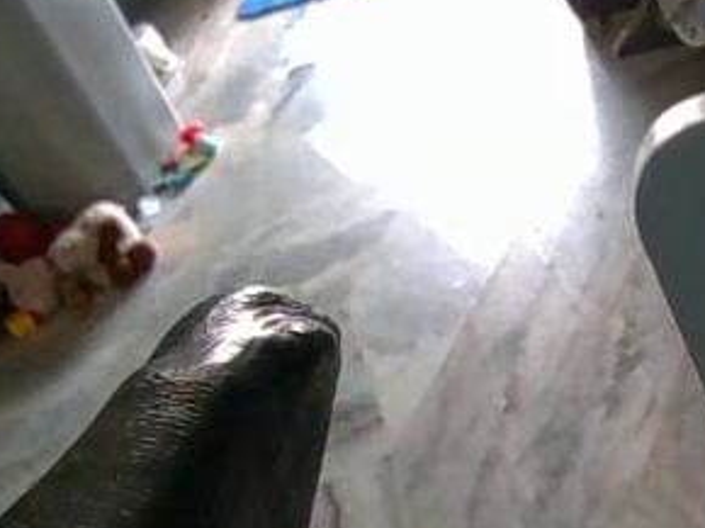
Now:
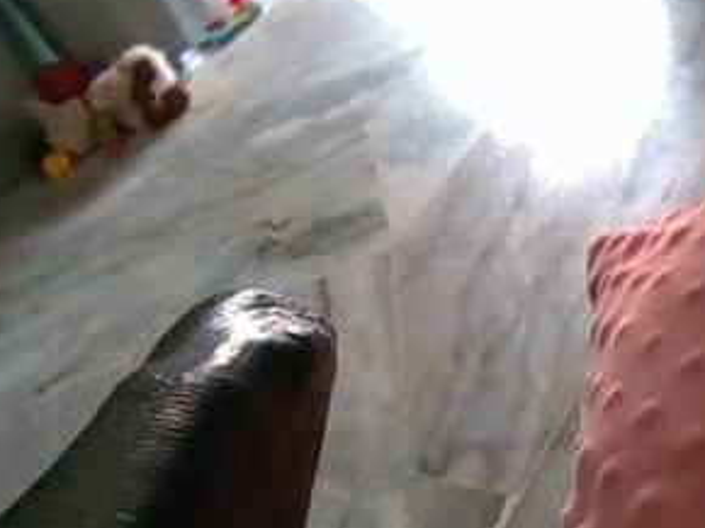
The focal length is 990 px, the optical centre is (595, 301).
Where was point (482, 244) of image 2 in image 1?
[481, 452]
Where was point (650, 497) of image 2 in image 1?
out of view
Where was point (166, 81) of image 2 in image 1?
[131, 238]
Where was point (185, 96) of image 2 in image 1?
[151, 252]
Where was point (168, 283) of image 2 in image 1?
hidden
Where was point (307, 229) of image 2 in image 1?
hidden
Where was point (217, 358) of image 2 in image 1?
on the gripper
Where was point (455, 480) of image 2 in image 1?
out of view
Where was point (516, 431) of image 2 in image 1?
out of view
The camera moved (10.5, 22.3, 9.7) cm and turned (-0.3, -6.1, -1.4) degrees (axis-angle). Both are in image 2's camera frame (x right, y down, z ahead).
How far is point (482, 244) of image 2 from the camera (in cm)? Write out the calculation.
Match in image 1: (481, 452)
Lens distortion: small
Corrected for the turn = (481, 452) rotated by (0.3, 6.1, 1.4) degrees = (583, 444)
Parallax in y = 444 - 244 = 200 px
Pixels from centre = 444 - 301 = 143 px
Depth = (focal length * move down - pixels from centre * move ahead) / parallax = (990 * 22.3 - 143 * 9.7) / 200 = (22077 - 1387.1) / 200 = 20689.9 / 200 = 103.4 cm
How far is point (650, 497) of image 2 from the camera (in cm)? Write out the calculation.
Match in image 1: out of view, so can't triangulate
Depth ≈ 26.3 cm
